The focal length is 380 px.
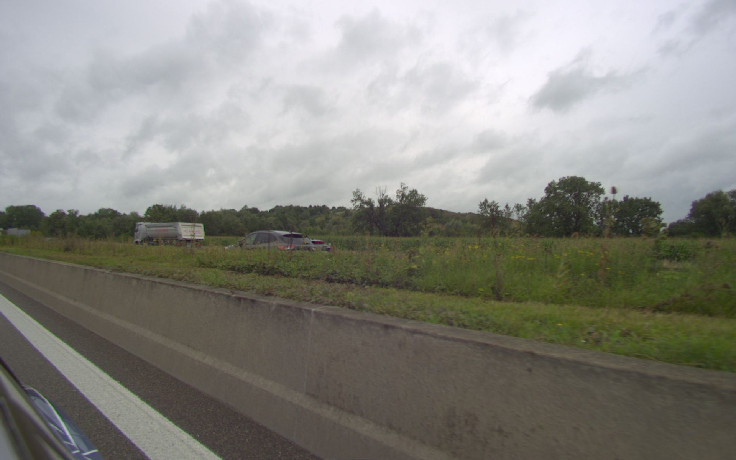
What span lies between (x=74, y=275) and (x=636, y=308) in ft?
28.0

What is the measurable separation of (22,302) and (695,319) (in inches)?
474

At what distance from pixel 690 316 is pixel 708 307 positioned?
0.39m

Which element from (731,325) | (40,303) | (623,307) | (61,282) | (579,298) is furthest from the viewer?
(40,303)

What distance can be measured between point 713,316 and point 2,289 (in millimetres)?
15919

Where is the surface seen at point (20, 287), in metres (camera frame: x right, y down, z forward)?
(-9.26, 1.55, 10.36)

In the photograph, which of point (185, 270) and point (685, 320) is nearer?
point (685, 320)

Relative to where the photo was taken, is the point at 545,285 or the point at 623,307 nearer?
the point at 623,307

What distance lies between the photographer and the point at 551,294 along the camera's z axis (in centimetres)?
329

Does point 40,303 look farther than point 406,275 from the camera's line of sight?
Yes

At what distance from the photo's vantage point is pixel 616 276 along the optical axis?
3.29 metres

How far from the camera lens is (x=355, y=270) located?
5.16 meters

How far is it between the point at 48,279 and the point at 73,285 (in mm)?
1867

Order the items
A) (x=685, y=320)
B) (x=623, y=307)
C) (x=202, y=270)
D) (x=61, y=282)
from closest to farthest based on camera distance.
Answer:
1. (x=685, y=320)
2. (x=623, y=307)
3. (x=202, y=270)
4. (x=61, y=282)

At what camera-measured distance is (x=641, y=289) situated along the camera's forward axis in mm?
3120

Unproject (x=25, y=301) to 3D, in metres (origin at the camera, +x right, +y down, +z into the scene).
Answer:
(-7.96, 1.67, 9.05)

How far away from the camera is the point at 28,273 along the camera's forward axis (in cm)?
1014

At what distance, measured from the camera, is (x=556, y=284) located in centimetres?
348

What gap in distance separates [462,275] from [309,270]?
2.54m

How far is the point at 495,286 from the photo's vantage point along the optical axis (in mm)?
3817

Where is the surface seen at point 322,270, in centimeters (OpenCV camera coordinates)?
(-58, 60, 562)

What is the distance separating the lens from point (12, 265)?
1207cm

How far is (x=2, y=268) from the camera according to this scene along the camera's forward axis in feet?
44.0
